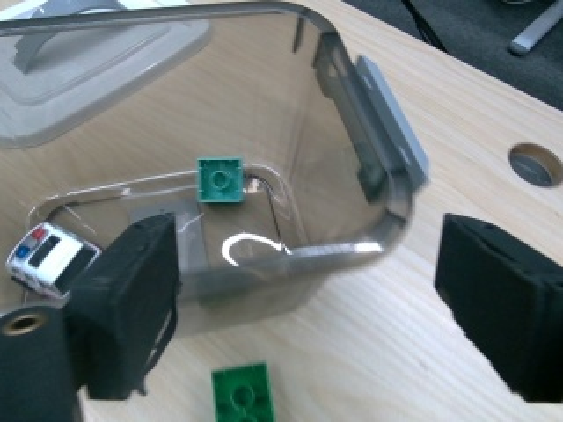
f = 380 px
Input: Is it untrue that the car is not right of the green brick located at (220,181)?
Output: no
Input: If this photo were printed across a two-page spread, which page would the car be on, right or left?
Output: left
